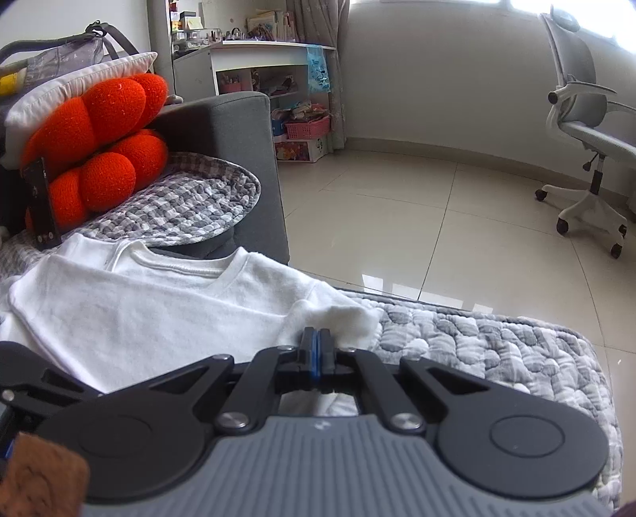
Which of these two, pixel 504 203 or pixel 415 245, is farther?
pixel 504 203

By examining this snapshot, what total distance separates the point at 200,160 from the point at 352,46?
5.216 feet

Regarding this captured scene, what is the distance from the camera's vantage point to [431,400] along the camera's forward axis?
66 mm

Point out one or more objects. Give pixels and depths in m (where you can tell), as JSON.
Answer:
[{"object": "white shirt", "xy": [159, 318], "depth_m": 0.176}, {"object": "dark phone", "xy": [40, 199]}, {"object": "grey quilted cover", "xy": [477, 350], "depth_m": 0.150}]

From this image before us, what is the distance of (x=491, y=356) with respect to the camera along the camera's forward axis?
0.480 ft

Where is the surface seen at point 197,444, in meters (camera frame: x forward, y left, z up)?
(0.046, 0.024, -0.035)

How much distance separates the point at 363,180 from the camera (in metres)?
1.477

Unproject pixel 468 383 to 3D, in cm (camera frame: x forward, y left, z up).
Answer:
(7.0, -4.1, -3.3)

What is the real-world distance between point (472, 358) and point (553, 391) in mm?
57

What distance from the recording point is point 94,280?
0.683ft

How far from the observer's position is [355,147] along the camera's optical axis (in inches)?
75.07

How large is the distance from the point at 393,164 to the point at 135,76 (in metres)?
1.488

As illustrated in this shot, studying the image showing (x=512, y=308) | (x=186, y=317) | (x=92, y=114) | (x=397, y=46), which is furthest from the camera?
(x=397, y=46)

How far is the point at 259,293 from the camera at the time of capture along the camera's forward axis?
0.199 metres

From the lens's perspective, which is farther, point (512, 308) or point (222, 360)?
point (512, 308)

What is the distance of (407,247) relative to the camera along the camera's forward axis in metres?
0.971

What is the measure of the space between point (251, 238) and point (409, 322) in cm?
54.6

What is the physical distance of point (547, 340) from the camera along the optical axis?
0.488 feet
